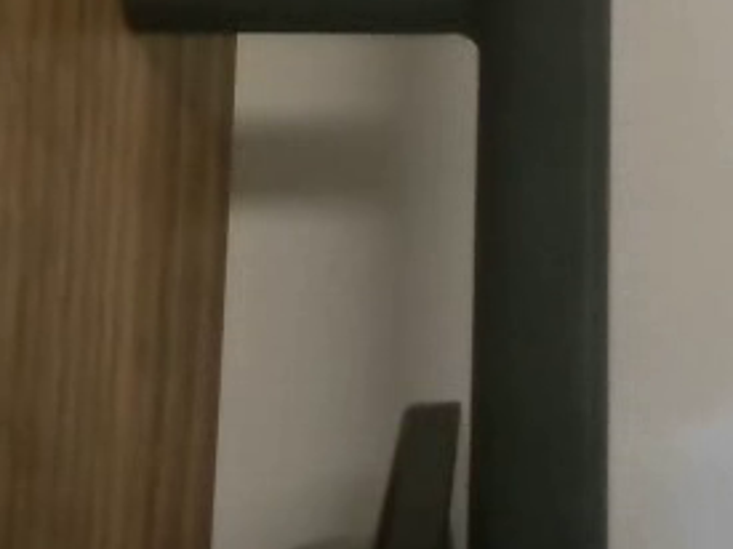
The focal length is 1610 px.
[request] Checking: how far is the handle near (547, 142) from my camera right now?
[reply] 15.6cm
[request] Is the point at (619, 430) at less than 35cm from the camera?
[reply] yes
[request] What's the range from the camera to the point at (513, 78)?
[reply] 15.8cm
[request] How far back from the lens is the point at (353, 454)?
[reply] 24.0cm
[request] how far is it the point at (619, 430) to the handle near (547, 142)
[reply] 8.7cm
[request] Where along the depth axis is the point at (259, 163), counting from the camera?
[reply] 24.7cm
